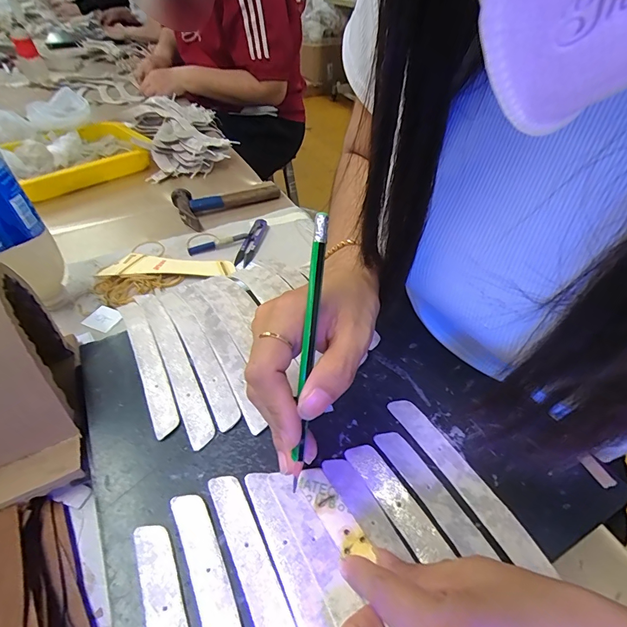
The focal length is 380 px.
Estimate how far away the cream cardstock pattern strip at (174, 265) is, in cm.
48.1
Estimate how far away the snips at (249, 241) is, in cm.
52.2
